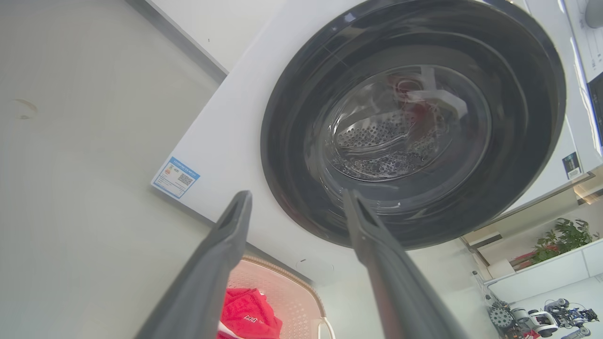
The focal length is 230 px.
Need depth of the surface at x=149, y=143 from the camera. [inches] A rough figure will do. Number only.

25

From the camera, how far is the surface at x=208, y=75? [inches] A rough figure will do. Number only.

42

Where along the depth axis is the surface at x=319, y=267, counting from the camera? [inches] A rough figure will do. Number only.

27

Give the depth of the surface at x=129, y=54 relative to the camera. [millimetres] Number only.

775

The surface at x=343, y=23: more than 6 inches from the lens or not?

yes

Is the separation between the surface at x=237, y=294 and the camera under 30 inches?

yes

